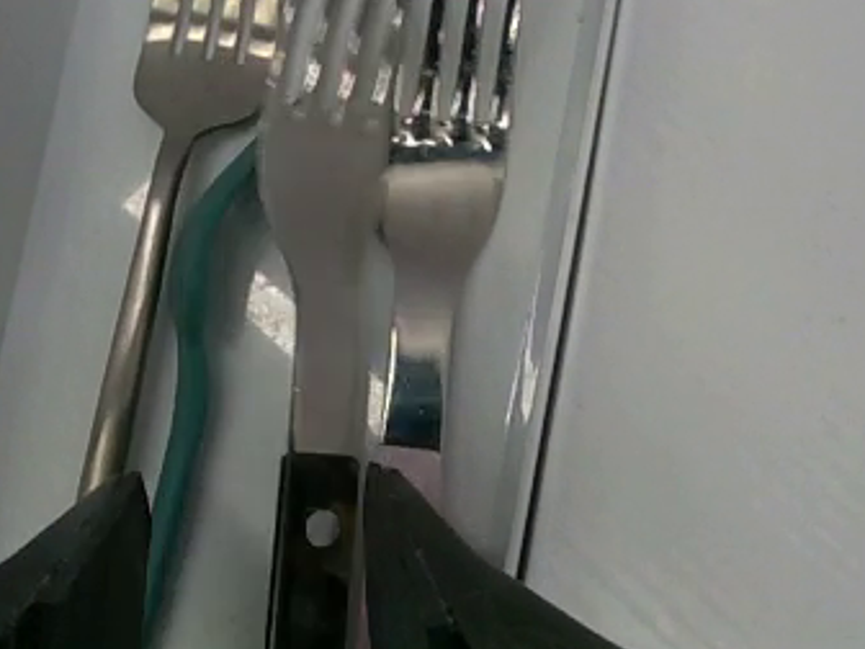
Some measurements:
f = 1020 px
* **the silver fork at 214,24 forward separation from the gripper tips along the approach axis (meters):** 0.094
